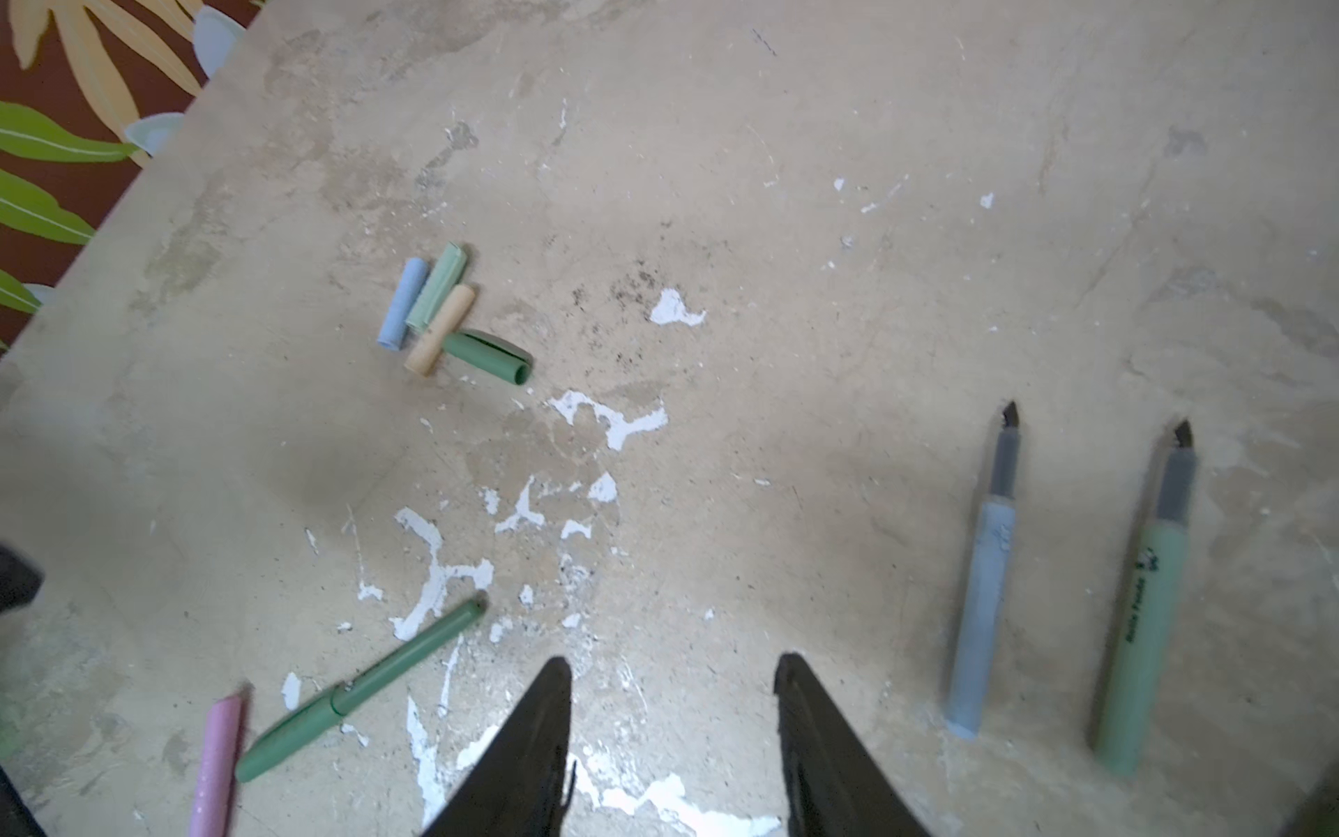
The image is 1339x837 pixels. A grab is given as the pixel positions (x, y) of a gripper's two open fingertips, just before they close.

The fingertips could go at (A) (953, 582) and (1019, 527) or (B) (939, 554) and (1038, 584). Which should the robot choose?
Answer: B

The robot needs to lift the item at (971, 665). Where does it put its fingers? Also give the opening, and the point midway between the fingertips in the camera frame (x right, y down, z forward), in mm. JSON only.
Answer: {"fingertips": [[939, 541], [1035, 570]], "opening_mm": 33, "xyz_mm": [126, 52, 186]}

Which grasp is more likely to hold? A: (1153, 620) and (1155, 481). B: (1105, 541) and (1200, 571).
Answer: B

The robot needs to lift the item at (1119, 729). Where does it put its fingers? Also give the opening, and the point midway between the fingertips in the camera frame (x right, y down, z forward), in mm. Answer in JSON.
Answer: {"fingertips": [[1093, 557], [1207, 601]], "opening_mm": 34, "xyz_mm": [176, 56, 172]}

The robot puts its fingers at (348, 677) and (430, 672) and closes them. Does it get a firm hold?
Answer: No

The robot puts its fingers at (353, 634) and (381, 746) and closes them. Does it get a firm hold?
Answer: Yes

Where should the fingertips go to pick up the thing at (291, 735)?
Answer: [[360, 652], [376, 725]]

